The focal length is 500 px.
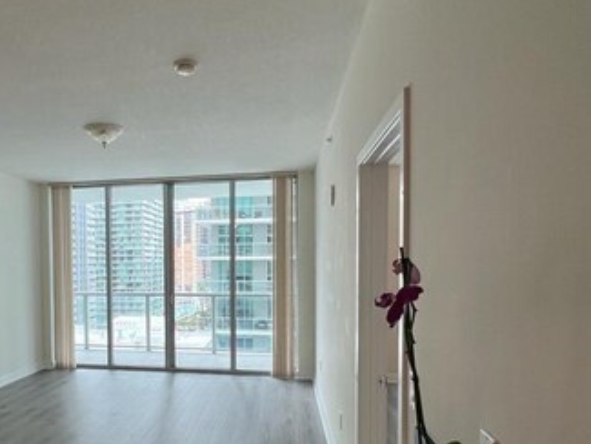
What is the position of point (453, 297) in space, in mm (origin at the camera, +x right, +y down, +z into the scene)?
(351, 183, 1251)

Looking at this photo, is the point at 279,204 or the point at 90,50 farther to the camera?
the point at 279,204

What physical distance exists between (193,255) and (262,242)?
936 millimetres

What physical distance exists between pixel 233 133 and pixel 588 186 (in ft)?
12.5

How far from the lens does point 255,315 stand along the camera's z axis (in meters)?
6.55

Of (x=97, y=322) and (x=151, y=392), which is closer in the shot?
(x=151, y=392)

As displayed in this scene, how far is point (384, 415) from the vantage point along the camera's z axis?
96.5 inches

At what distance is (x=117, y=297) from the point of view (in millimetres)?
6531

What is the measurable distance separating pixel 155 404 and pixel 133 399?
0.33 m

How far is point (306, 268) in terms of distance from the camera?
6.41 meters

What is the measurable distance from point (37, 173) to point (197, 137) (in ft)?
8.51

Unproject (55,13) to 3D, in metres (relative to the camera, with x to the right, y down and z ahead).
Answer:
(-1.06, -0.92, 2.14)

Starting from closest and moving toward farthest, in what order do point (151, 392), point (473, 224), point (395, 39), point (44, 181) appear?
point (473, 224) → point (395, 39) → point (151, 392) → point (44, 181)

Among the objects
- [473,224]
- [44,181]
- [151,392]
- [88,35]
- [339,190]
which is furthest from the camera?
[44,181]

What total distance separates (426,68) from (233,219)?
17.1ft

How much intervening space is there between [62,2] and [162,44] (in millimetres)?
568

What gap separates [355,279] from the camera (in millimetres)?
2637

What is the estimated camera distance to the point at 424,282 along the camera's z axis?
1.46 metres

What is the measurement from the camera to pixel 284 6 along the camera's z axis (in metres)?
2.32

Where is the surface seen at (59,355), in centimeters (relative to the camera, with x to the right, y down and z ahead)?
(-324, 183, 620)

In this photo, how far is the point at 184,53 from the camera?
2676 mm

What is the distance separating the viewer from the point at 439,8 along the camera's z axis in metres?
1.40
